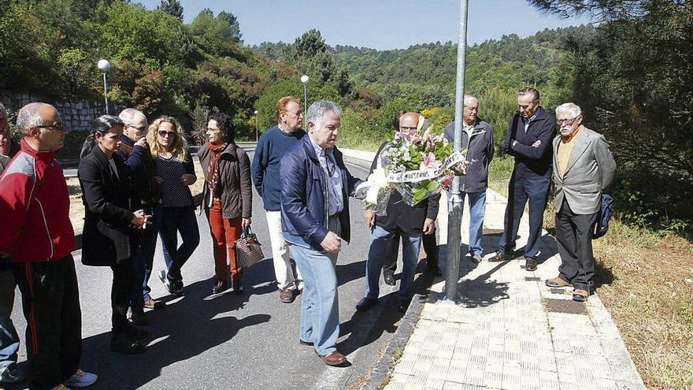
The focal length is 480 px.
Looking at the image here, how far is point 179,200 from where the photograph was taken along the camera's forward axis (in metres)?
5.04

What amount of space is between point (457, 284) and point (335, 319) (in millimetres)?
1661

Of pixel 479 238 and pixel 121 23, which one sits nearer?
pixel 479 238

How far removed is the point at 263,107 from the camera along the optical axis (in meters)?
48.2

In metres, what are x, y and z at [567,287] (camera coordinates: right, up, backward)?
(2.40, -1.00, -5.22)

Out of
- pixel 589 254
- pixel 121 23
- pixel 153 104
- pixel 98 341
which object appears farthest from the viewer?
pixel 121 23

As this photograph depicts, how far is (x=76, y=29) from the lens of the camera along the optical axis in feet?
117

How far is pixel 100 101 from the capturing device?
1218 inches

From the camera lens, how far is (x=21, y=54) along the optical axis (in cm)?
2336

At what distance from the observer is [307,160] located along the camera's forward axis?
3.60 metres

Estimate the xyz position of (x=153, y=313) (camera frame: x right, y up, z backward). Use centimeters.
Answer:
(-193, -119, -480)

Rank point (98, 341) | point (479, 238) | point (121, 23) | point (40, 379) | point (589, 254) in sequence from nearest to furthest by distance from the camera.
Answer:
point (40, 379) < point (98, 341) < point (589, 254) < point (479, 238) < point (121, 23)

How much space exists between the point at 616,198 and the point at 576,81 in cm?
205

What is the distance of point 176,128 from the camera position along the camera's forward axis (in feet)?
16.7

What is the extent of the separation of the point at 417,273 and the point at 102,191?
3709 mm

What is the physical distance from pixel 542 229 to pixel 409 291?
3794mm

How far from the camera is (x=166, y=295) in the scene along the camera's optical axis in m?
5.27

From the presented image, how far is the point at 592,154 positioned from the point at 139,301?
4566mm

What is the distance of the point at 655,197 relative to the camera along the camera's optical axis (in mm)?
7801

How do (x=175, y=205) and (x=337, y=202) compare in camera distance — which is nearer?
(x=337, y=202)

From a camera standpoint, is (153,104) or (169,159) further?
(153,104)

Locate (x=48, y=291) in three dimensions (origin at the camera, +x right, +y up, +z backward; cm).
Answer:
(-199, -64, -321)

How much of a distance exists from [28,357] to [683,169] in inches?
324
